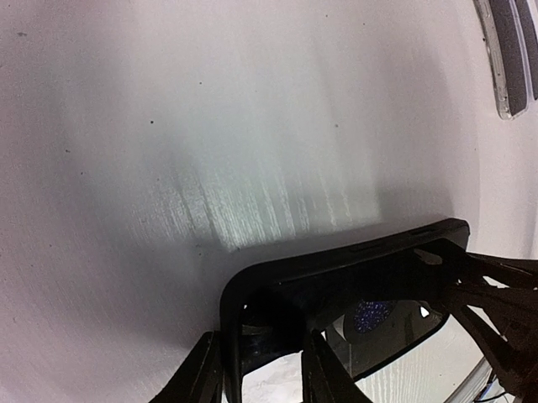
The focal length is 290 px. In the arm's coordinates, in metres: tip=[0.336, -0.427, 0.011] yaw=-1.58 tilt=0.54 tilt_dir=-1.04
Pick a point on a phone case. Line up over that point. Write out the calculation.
Phone case: pixel (352, 256)
Going straight down, the gripper lands at: (259, 344)
Error right in the image ~ 0.040 m
Error up in the image ~ 0.026 m
Image right, in the arm's axes = (cos(yaw), sin(yaw)) = (cos(-1.58), sin(-1.58)) = (-0.009, -1.000)
Image up, in the arm's axes = (-sin(yaw), cos(yaw)) = (1.000, -0.009)
Move = error right * image right + error up * image up = 0.040 * (-0.009, -1.000) + 0.026 * (1.000, -0.009) = (0.026, -0.040) m
Goal = tip + move = (0.336, -0.427) + (0.026, -0.040) = (0.362, -0.467) m
Distance to move = sqrt(0.026**2 + (-0.040)**2) = 0.048 m
Lined up before moving (within 0.02 m)? 0.048 >= 0.02, so no
